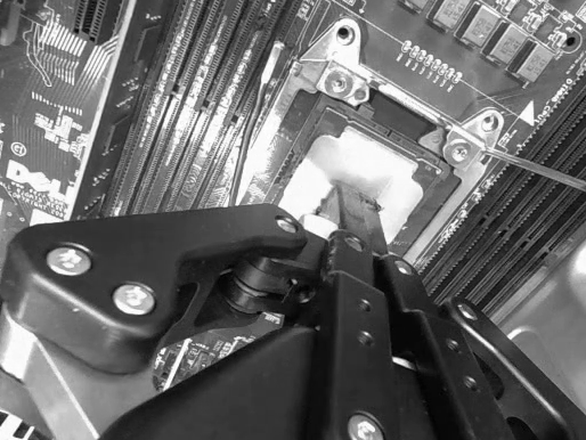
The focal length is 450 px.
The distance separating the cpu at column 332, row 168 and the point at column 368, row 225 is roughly 1.0 inches.
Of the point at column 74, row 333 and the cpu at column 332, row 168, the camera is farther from the cpu at column 332, row 168.
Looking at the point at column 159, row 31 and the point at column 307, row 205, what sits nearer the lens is the point at column 159, row 31.
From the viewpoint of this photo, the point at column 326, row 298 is 3.6 inches away.
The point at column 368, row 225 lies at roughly 5.6 inches from the camera.
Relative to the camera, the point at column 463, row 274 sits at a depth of 7.0 inches.
